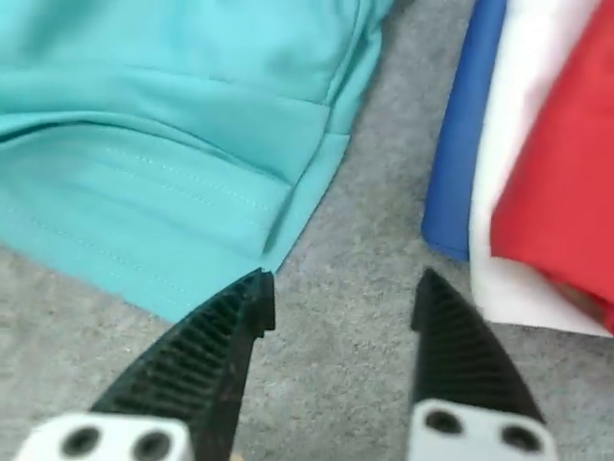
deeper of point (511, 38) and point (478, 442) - Point (511, 38).
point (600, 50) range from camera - 11.0 cm.
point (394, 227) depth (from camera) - 17.1 cm.
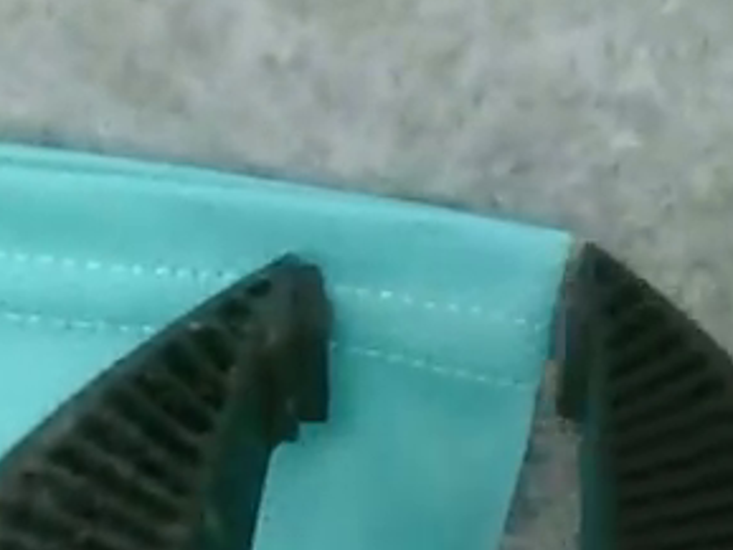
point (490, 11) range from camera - 11.6 cm.
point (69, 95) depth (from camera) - 11.5 cm.
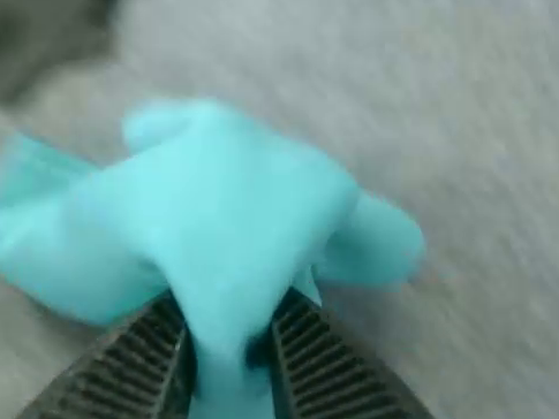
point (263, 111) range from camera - 30.9 cm.
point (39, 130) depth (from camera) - 31.1 cm.
